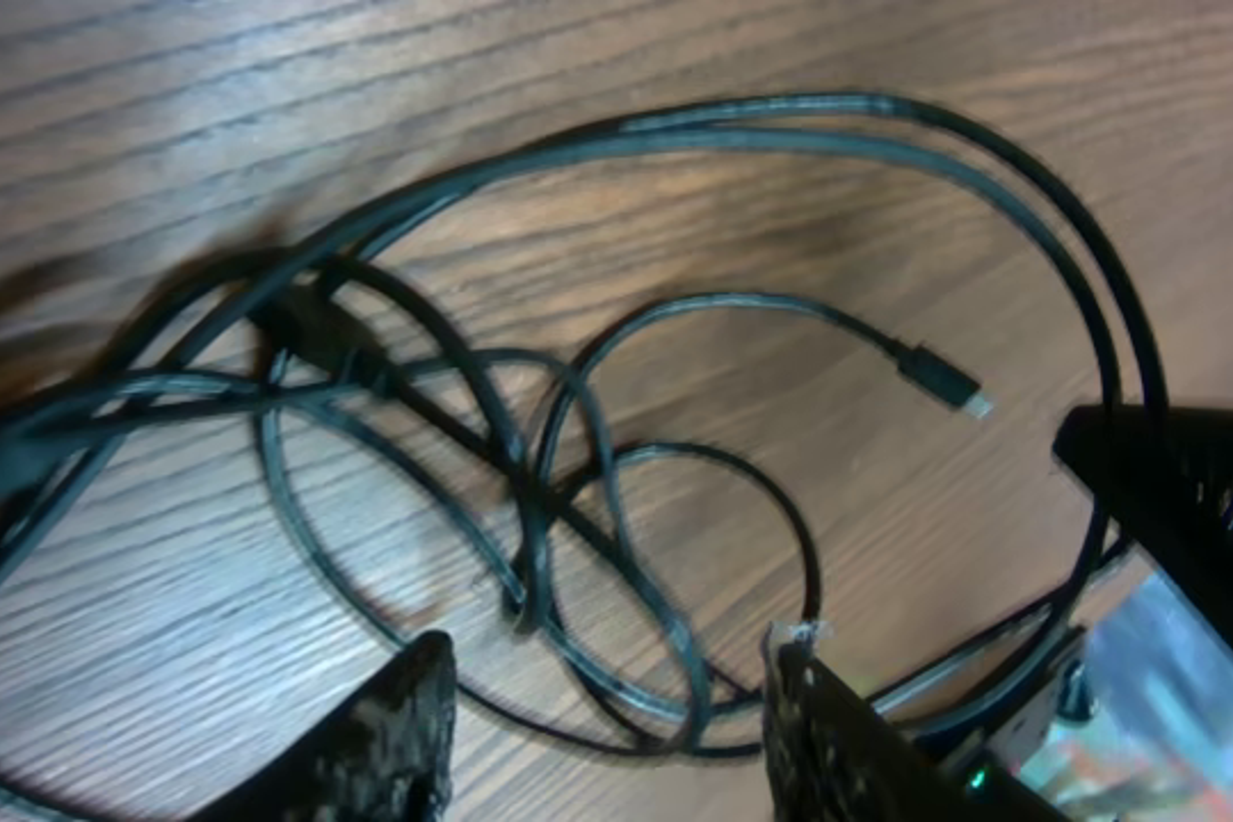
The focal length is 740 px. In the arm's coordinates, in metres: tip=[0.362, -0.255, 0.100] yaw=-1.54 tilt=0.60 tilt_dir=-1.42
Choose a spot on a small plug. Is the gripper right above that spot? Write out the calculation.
Small plug: at (925, 368)
Going straight down, the gripper lands at: (364, 409)
Offset right in the picture: about 0.156 m
Offset up in the picture: about -0.006 m (as if seen from straight overhead; perspective puts the point's pixel above the landing spot)
Picture right, in the arm's axes = (cos(yaw), sin(yaw)) = (cos(-1.54), sin(-1.54)) = (0.031, -1.000)
Picture up, in the arm's axes = (-sin(yaw), cos(yaw)) = (1.000, 0.031)
Move = offset right * picture right + offset up * picture up = 0.156 * (0.031, -1.000) + (-0.006) * (1.000, 0.031) = (-0.001, -0.156) m
Target = tip + move = (0.362, -0.255) + (-0.001, -0.156) = (0.361, -0.411) m
Distance to move = sqrt((-0.001)^2 + (-0.156)^2) = 0.156 m
Lined up (within 0.02 m)? 0.156 >= 0.02, so no
